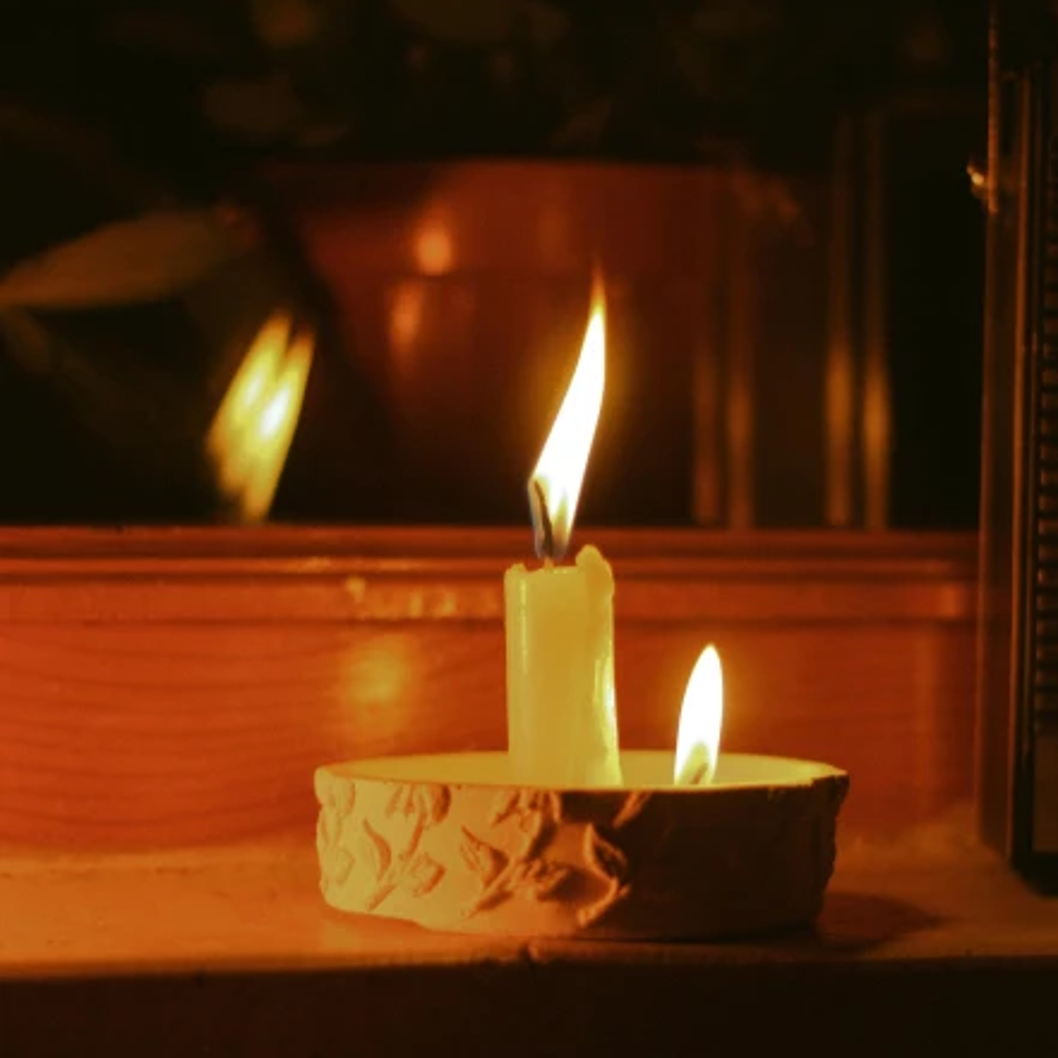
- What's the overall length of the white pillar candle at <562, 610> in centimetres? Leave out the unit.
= 9.8
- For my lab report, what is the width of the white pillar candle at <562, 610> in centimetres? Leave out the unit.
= 2.2
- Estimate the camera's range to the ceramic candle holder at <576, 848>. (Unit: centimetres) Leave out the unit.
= 55.4
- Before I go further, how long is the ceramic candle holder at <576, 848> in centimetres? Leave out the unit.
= 10.0
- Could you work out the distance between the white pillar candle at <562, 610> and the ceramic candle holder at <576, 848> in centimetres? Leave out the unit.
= 5.8
